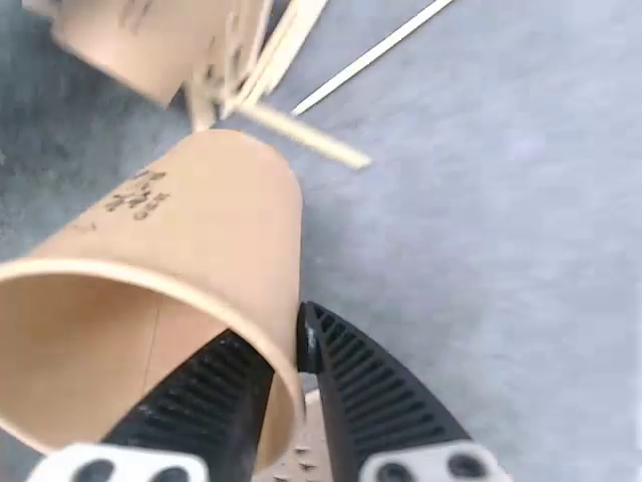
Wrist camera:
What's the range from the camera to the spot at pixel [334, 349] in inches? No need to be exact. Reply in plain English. The depth is 4 inches.
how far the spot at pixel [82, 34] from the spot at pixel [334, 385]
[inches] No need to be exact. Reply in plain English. That's roughly 7 inches.
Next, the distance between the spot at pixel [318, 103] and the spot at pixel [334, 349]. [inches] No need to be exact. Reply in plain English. I get 8 inches.
